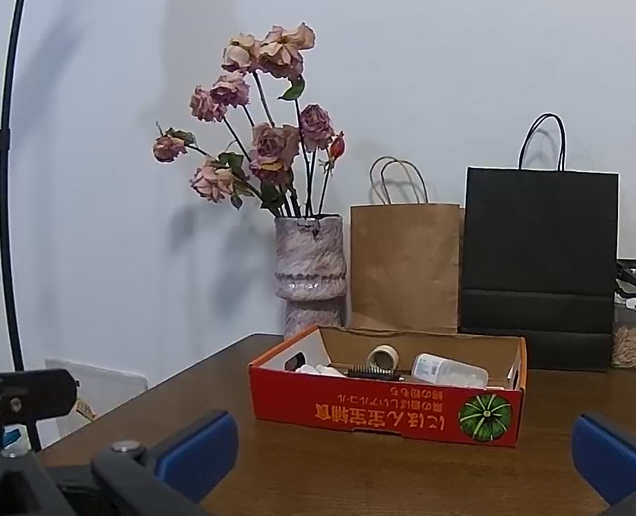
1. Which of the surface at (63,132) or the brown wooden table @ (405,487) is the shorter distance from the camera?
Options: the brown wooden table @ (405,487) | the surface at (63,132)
the brown wooden table @ (405,487)
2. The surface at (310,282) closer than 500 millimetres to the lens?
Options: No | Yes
No
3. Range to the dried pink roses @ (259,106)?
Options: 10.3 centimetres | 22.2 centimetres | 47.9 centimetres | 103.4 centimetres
103.4 centimetres
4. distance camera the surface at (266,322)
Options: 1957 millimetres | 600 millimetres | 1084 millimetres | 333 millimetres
1084 millimetres
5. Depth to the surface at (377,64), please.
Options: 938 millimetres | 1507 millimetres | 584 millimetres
938 millimetres
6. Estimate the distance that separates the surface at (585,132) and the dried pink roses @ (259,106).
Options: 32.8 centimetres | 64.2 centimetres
64.2 centimetres
